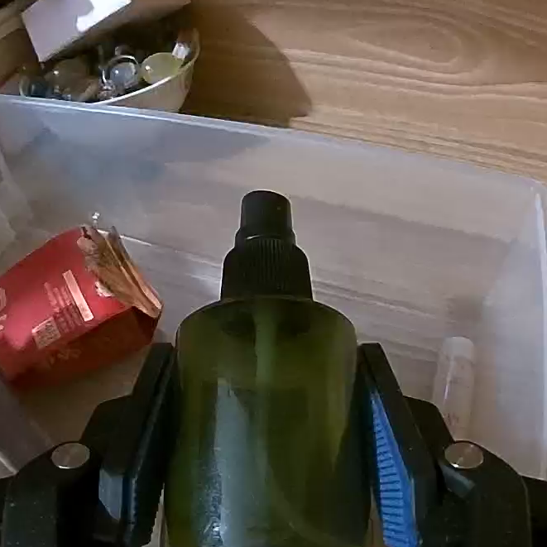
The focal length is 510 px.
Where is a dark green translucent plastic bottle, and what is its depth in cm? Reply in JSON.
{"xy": [268, 470], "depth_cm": 8.0}
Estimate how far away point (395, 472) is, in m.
0.078
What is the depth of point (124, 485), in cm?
7.1
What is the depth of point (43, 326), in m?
0.178
